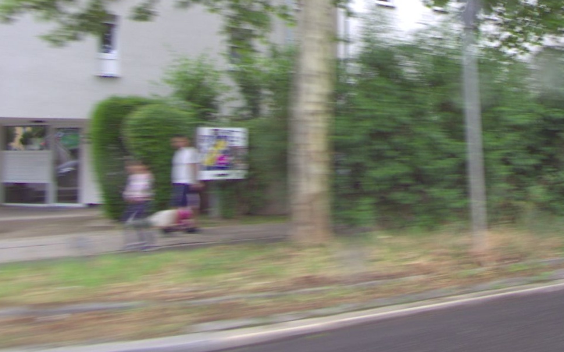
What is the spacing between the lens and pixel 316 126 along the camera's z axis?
6.53m

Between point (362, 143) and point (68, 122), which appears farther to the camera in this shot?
point (68, 122)

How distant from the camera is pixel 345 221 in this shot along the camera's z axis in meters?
7.15

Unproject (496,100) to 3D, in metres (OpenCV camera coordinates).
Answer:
(2.93, -0.98, 7.46)

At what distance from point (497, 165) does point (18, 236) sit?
7.64 meters

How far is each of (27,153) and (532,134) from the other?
48.3 ft

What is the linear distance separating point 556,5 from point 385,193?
13.7ft

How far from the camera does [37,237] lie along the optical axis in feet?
32.8

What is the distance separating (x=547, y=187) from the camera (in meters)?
8.92

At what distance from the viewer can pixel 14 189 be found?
20781mm

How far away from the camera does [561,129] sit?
7.92m

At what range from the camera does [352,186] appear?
772cm

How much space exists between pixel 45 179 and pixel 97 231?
7934mm

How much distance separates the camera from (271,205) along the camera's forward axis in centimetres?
1283

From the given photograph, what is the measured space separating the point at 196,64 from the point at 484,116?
26.3ft

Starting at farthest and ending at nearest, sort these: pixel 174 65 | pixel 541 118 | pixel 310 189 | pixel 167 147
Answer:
pixel 174 65 → pixel 167 147 → pixel 541 118 → pixel 310 189

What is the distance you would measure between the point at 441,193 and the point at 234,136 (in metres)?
5.70

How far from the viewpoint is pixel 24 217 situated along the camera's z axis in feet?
46.1

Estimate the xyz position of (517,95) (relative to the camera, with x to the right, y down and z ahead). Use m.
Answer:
(3.21, -1.05, 7.43)

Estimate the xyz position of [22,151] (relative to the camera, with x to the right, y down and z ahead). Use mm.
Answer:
(-7439, -723, 17899)

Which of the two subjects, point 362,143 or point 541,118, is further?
point 541,118

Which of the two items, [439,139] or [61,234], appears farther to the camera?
[61,234]

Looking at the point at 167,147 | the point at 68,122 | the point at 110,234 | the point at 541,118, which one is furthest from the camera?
the point at 68,122
